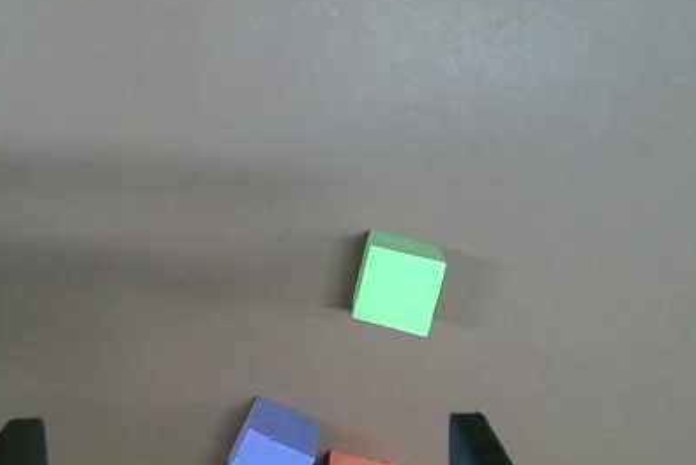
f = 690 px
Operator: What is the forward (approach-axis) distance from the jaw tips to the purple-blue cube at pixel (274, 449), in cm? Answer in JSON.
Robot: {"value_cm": 35.7}
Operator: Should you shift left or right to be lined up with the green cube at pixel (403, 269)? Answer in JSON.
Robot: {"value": "right"}
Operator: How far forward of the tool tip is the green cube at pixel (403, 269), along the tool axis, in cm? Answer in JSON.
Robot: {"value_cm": 35.1}
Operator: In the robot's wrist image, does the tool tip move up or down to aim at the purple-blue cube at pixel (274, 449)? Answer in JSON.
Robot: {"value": "down"}
